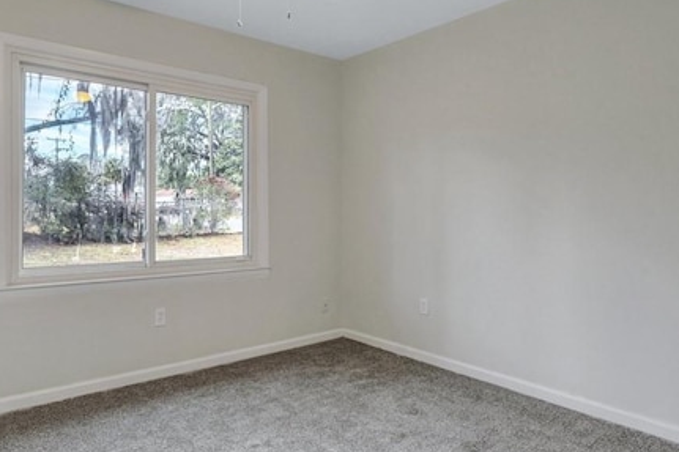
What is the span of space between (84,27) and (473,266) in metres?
2.94

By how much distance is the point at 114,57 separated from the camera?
294 cm

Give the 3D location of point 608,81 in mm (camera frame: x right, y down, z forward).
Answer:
(1446, -789, 2722)

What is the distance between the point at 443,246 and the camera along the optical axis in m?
3.57

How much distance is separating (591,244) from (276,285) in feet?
7.25

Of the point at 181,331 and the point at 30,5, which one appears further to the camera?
the point at 181,331

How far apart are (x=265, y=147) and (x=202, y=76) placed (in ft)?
2.36

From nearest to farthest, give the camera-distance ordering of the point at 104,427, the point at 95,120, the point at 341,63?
the point at 104,427 → the point at 95,120 → the point at 341,63

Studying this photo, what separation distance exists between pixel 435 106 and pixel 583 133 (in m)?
1.07

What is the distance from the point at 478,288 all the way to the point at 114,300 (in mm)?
2386

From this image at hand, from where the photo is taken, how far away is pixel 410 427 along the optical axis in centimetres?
262

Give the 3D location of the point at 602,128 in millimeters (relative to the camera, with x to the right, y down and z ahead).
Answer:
(1427, -540, 2762)

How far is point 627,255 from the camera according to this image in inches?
106

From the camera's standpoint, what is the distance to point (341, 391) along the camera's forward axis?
3081mm

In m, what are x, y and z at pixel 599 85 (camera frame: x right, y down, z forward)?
(1.42, -0.77, 2.76)

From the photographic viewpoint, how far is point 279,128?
3858 millimetres

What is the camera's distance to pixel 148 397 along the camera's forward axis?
2883 millimetres

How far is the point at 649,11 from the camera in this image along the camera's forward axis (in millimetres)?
2569

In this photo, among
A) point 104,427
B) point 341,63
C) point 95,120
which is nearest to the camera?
point 104,427

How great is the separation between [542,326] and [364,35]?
238cm

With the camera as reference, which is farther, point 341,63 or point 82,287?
point 341,63

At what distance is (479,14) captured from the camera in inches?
129
